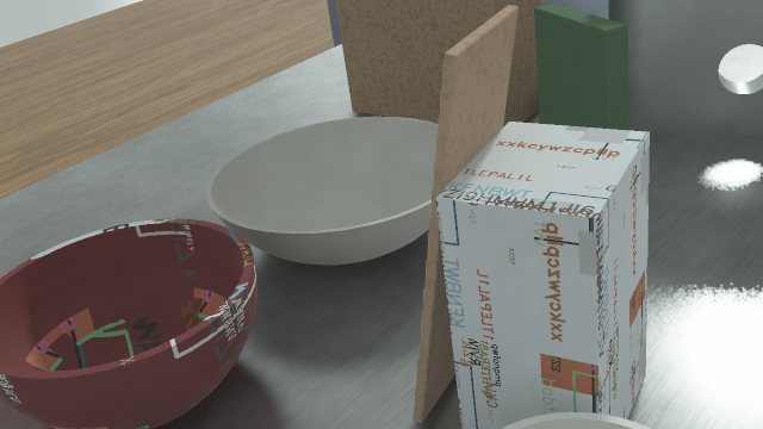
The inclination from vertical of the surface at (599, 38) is 0°.
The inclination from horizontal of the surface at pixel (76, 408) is 76°.
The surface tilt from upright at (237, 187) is 31°.
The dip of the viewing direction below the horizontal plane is 27°.
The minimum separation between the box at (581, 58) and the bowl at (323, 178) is 88 millimetres.
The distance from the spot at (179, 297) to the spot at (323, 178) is 157 millimetres.
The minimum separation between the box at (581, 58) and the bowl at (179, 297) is 251 millimetres.
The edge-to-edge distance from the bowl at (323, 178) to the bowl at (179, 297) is 19 millimetres.
